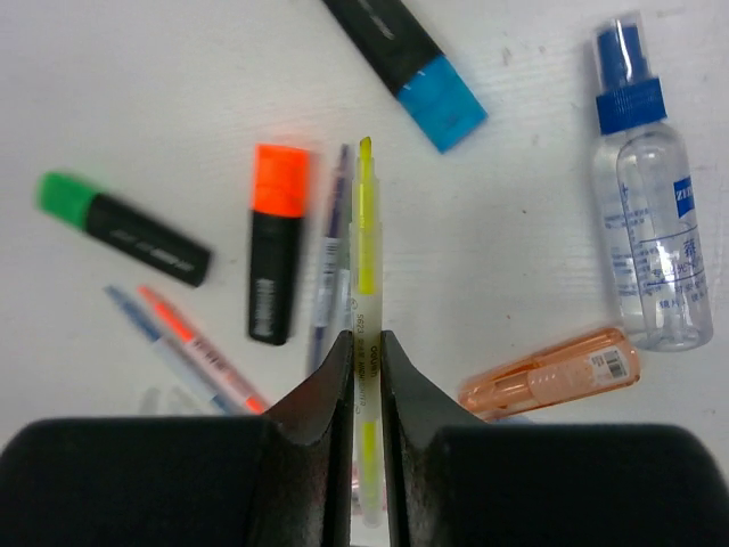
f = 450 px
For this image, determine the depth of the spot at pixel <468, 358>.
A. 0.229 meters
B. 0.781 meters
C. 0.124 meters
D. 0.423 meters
A
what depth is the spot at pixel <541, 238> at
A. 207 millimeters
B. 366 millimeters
A
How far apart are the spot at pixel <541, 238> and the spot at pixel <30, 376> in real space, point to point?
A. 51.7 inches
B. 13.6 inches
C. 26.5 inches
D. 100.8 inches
B
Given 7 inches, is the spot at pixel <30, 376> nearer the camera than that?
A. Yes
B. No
B
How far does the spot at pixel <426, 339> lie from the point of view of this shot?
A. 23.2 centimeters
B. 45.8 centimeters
A
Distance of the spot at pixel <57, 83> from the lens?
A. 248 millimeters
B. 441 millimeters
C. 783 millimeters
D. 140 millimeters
A
